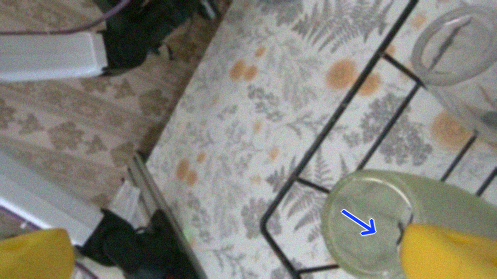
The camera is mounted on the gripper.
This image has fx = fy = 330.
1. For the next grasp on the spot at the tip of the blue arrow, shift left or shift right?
right
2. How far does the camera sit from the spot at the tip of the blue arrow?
17.1 centimeters
